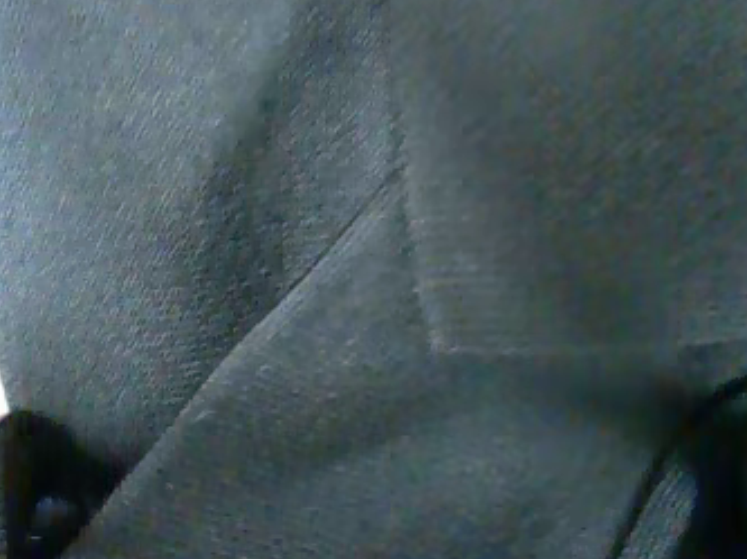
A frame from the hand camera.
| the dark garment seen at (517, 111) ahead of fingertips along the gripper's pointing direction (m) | 0.02 |
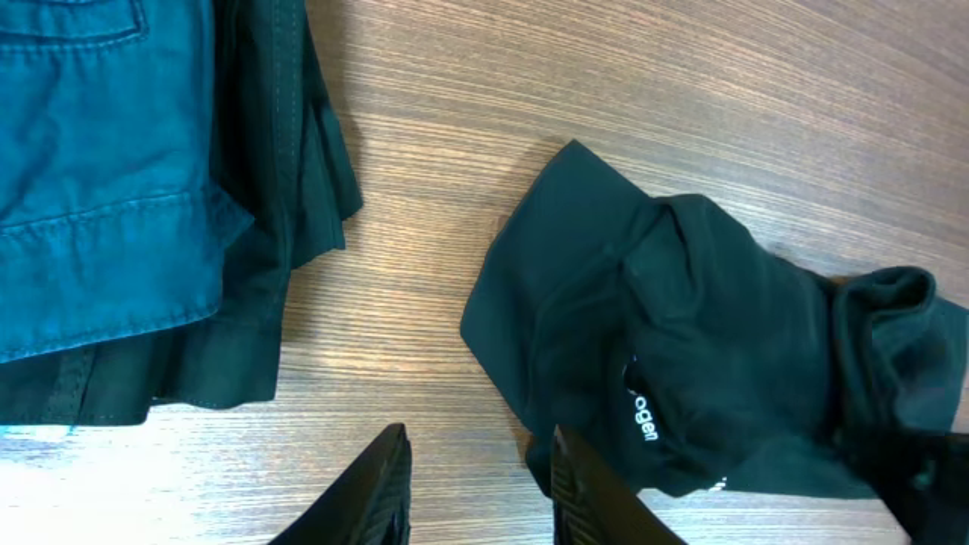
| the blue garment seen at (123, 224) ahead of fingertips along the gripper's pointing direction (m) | 0.07 |
